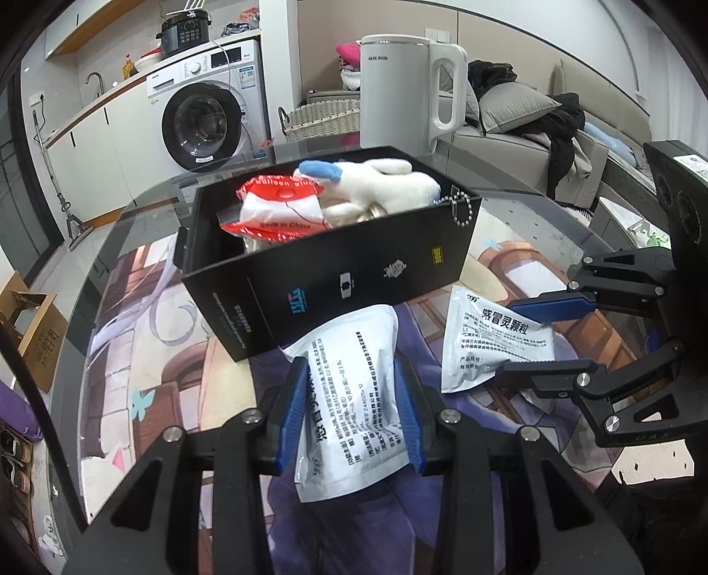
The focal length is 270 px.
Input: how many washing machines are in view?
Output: There is one washing machine.
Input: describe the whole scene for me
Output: Two black gripper arms with blue pads are working over a glass table with a colorful illustrated surface, with printed white packets at their jaws. An open dark container on the table holds a red and white packet and a white plush item, and a white kettle stands behind it. A front-loading washing machine, cabinets and a sofa with cushions are in the background.
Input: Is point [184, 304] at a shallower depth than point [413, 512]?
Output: no
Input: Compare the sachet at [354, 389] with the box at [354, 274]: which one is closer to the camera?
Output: sachet
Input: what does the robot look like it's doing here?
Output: It appears to be handling the white packets with its grippers, possibly to put them in or take them out of the container on the table.
